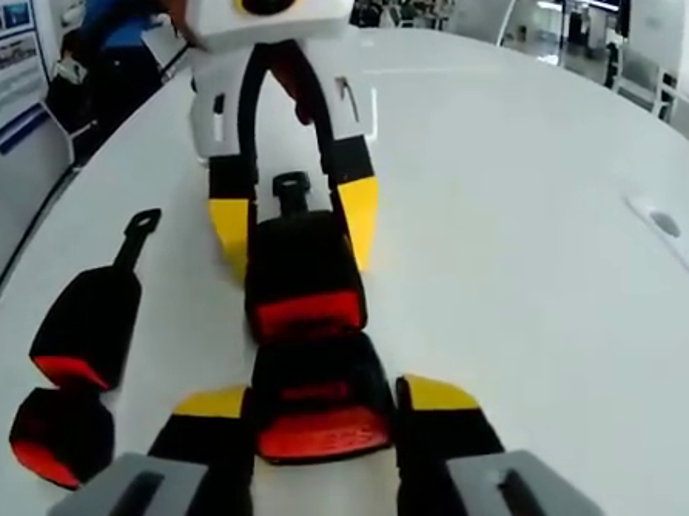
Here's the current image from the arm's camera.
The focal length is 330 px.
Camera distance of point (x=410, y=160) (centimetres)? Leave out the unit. 26.7
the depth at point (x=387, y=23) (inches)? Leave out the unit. 170.0
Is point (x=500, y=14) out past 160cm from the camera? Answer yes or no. no
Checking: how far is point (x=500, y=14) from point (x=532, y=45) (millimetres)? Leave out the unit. 4959
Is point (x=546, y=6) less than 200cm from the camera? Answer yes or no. no
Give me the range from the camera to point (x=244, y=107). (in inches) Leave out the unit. 5.7
